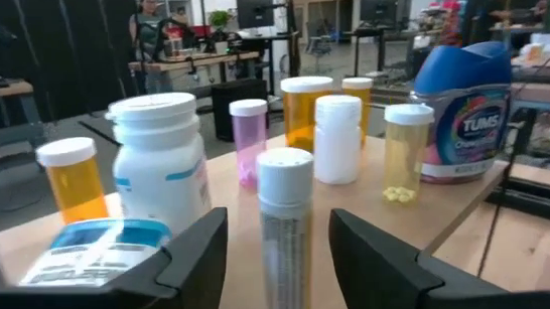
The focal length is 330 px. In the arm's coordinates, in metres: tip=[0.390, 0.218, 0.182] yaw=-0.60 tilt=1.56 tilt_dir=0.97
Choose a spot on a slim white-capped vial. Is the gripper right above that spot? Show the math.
Slim white-capped vial: at (285, 235)
Going straight down, the gripper lands at: (285, 224)
Gap right in the picture ≈ 0.000 m
Gap up in the picture ≈ 0.000 m
Picture right, in the arm's axes = (cos(yaw), sin(yaw)) = (cos(-0.60), sin(-0.60)) = (0.825, -0.565)
Picture up, in the arm's axes = (-sin(yaw), cos(yaw)) = (0.565, 0.825)
Move = gap right · picture right + gap up · picture up = 0.000 · (0.825, -0.565) + 0.000 · (0.565, 0.825) = (0.000, 0.000) m
Target = tip + move = (0.390, 0.218) + (0.000, 0.000) = (0.390, 0.218) m
Length of the move = √(0.000² + 0.000²) = 0.000 m
Lined up (within 0.02 m)? 0.000 < 0.02, so yes
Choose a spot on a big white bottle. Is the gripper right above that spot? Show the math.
Big white bottle: at (161, 165)
Going straight down, the gripper lands at: (285, 224)
Gap right in the picture ≈ -0.051 m
Gap up in the picture ≈ 0.039 m
Picture right, in the arm's axes = (cos(yaw), sin(yaw)) = (cos(-0.60), sin(-0.60)) = (0.825, -0.565)
Picture up, in the arm's axes = (-sin(yaw), cos(yaw)) = (0.565, 0.825)
Move = gap right · picture right + gap up · picture up = -0.051 · (0.825, -0.565) + 0.039 · (0.565, 0.825) = (-0.020, 0.061) m
Target = tip + move = (0.390, 0.218) + (-0.020, 0.061) = (0.370, 0.279) m
Length of the move = √((-0.020)² + 0.061²) = 0.064 m
Lined up (within 0.02 m)? 0.064 ≥ 0.02, so no
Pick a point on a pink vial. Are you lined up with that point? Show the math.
Pink vial: at (248, 140)
Going straight down, the gripper lands at: (285, 224)
Gap right in the picture ≈ -0.016 m
Gap up in the picture ≈ 0.135 m
Picture right, in the arm's axes = (cos(yaw), sin(yaw)) = (cos(-0.60), sin(-0.60)) = (0.825, -0.565)
Picture up, in the arm's axes = (-sin(yaw), cos(yaw)) = (0.565, 0.825)
Move = gap right · picture right + gap up · picture up = -0.016 · (0.825, -0.565) + 0.135 · (0.565, 0.825) = (0.063, 0.120) m
Target = tip + move = (0.390, 0.218) + (0.063, 0.120) = (0.453, 0.338) m
Length of the move = √(0.063² + 0.120²) = 0.136 m
Lined up (within 0.02 m)? 0.136 ≥ 0.02, so no
